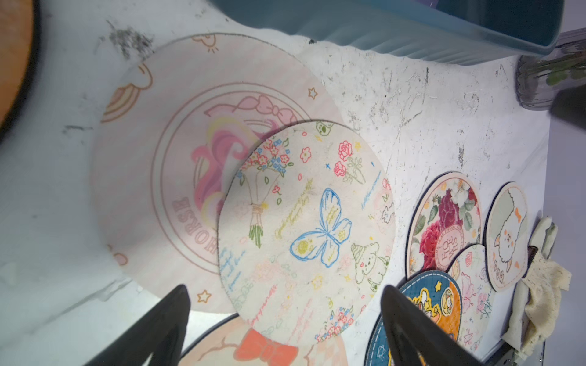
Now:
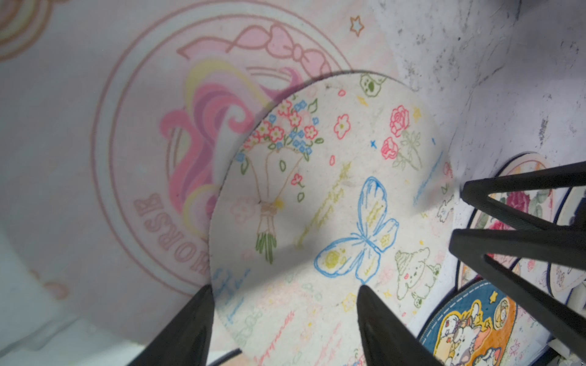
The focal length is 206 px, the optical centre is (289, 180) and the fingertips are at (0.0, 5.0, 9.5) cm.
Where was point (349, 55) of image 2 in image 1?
[308, 111]
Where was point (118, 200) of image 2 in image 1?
[163, 201]
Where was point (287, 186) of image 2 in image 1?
[270, 194]
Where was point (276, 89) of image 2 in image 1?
[262, 132]
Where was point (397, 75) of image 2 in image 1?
[342, 121]
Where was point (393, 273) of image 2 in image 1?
[351, 261]
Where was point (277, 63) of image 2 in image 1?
[263, 117]
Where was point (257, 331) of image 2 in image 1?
[249, 298]
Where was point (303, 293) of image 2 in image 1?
[282, 272]
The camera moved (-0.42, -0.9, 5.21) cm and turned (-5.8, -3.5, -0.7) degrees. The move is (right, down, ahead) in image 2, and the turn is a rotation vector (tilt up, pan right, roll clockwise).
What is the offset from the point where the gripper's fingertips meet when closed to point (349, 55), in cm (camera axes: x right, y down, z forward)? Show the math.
In image 1: (308, 111)
Lens distortion: small
Corrected for the turn = (308, 111) rotated by (5.8, 3.5, 0.7) degrees = (323, 87)
Disparity in y = 87 - 55 = 32 px
Pixels from centre = 87 - 180 = -93 px
Depth = (focal length · move down - pixels from centre · move ahead) / disparity = (206 · (-0.9) - (-93) · 5.21) / 32 = (-185.4 - (-484.53)) / 32 = 299.13 / 32 = 9.3 cm
Right of the camera ≈ 2.7 cm
Down from the camera ≈ -5.3 cm
From the fingertips = (right, down, depth) - fingertips = (2.7, -5.3, 9.3) - (0.0, 5.0, 9.5) = (2.7, -10.3, -0.2) cm
Between the fingers? no
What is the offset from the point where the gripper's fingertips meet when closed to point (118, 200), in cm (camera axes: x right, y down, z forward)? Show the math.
In image 1: (163, 201)
Lens distortion: small
Corrected for the turn = (163, 201) rotated by (5.8, 3.5, 0.7) degrees = (180, 178)
Disparity in x = 180 - 118 = 62 px
Pixels from centre = 180 - 289 = -109 px
Depth = (focal length · move right - pixels from centre · move ahead) / disparity = (206 · (-0.42) - (-109) · 5.21) / 62 = (-86.52 - (-567.89)) / 62 = 481.37 / 62 = 7.8 cm
Right of the camera = (x - centre x) · depth / focal length = (118 - 289) · 7.8 / 206 = -6.5 cm
Down from the camera = (y - centre y) · depth / focal length = (200 - 180) · 7.8 / 206 = 0.8 cm
From the fingertips = (right, down, depth) - fingertips = (-6.5, 0.8, 7.8) - (0.0, 5.0, 9.5) = (-6.5, -4.2, -1.7) cm
Between the fingers? no
